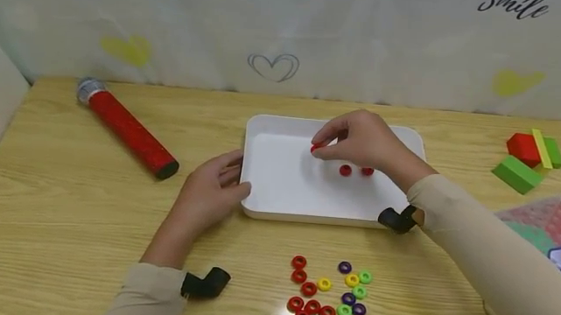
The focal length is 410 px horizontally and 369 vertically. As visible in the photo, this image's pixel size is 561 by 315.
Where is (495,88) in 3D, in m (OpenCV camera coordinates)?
(0.359, -0.127, 0.695)

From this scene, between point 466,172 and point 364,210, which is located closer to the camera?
point 364,210

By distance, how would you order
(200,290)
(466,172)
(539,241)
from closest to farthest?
(200,290), (539,241), (466,172)

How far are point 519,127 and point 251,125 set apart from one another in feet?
1.577

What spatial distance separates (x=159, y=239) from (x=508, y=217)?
19.36 inches

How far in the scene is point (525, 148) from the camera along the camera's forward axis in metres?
0.667

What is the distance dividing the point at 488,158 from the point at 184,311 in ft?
1.780

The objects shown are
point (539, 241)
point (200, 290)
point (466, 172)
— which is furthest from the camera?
point (466, 172)

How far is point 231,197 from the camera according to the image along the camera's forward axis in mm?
504

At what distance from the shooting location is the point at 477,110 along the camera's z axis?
29.43 inches

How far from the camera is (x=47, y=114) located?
2.071 feet

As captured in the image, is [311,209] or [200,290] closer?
[200,290]

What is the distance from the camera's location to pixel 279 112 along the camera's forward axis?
0.703 meters

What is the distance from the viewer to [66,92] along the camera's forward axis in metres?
0.666

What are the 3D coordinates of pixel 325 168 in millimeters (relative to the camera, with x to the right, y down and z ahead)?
(69, 20, 626)

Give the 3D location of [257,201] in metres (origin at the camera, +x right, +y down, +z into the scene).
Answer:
(-0.033, 0.069, 0.572)

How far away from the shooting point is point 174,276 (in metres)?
0.431

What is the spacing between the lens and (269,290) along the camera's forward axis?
0.493m

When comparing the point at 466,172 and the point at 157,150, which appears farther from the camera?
the point at 466,172

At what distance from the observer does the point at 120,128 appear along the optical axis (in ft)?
1.972

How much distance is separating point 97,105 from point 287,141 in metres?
0.296

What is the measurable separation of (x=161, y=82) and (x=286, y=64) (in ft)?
0.736

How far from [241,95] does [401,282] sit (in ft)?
1.407
